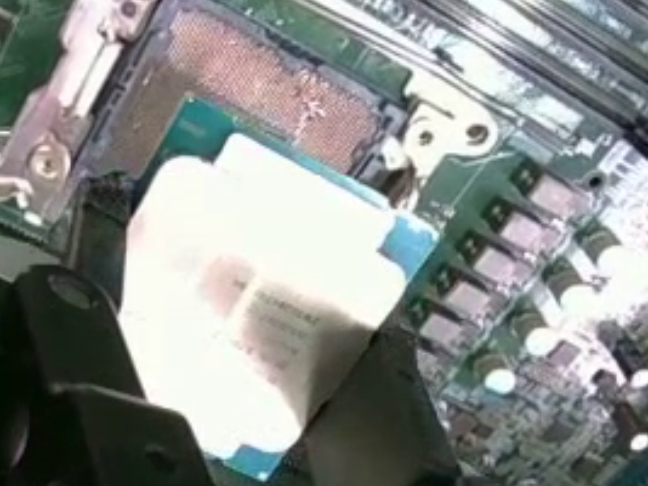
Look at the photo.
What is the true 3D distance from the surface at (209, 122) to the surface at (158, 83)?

Approx. 2.9 in.

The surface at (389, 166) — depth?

Approx. 8.9 in.

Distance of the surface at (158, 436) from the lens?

Approx. 3.5 in.

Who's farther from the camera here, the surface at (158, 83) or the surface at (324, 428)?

The surface at (158, 83).

